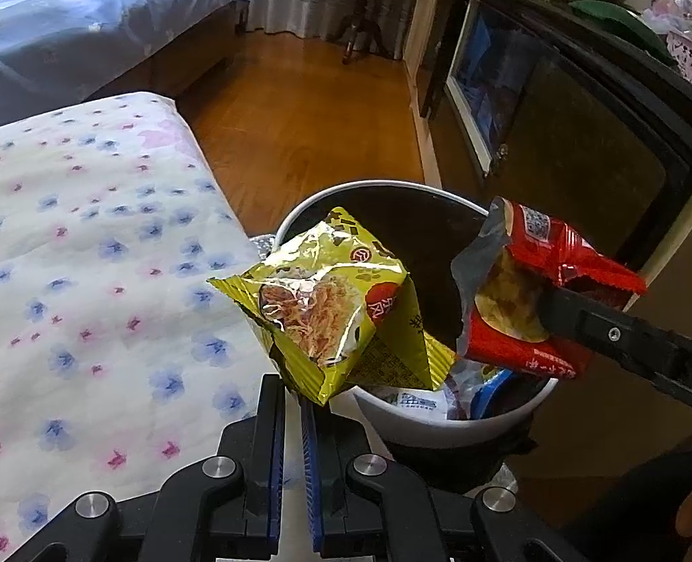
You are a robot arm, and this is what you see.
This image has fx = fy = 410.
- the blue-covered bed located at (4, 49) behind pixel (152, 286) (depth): 22.0 centimetres
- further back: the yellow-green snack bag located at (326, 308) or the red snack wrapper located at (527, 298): the red snack wrapper
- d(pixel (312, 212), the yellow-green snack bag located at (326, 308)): 18.4 centimetres
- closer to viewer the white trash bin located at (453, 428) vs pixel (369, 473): pixel (369, 473)
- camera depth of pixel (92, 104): 28.5 centimetres
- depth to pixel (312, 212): 27.3 centimetres
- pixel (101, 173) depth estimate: 22.1 centimetres
